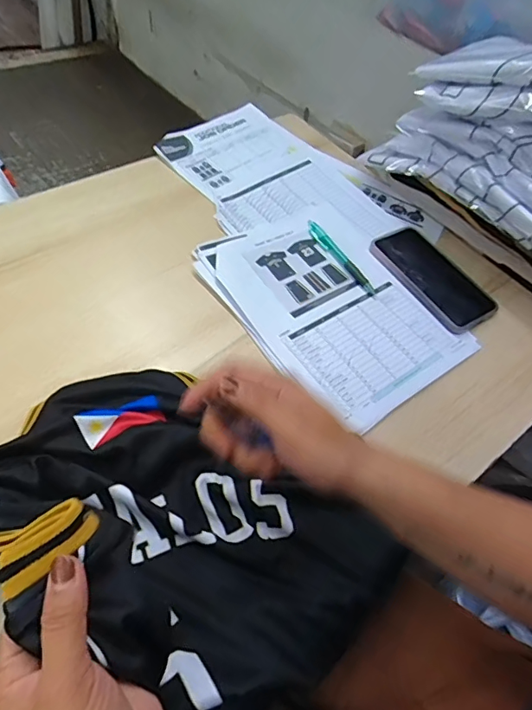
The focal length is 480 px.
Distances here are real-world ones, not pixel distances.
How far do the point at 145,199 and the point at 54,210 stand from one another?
4.68 inches

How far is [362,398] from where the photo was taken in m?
0.51

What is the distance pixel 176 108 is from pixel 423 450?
225.6 cm

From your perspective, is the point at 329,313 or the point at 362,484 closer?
the point at 362,484

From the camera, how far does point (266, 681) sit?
34.6 cm

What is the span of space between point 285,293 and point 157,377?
192 millimetres

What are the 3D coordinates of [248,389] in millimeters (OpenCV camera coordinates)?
(-11, 22, 313)

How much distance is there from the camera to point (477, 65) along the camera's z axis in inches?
21.65

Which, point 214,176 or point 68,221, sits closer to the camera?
point 68,221

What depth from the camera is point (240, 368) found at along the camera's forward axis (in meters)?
0.33

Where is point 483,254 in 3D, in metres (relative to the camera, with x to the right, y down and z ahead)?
(0.296, -0.138, 0.656)

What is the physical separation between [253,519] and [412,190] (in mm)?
517

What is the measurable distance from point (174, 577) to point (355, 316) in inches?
13.23

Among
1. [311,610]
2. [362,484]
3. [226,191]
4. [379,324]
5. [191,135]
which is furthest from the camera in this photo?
[191,135]

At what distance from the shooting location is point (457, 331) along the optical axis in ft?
1.87

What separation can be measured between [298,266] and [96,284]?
24.6 cm

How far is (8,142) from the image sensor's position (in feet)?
6.59

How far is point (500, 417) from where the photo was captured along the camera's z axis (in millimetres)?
522

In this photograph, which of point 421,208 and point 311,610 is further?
point 421,208

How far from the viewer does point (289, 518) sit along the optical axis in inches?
16.65

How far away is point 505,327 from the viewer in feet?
1.93

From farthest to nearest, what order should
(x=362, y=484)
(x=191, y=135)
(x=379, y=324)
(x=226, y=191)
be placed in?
1. (x=191, y=135)
2. (x=226, y=191)
3. (x=379, y=324)
4. (x=362, y=484)

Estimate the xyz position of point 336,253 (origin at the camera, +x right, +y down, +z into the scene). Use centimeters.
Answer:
(9.0, -13.2, 61.8)
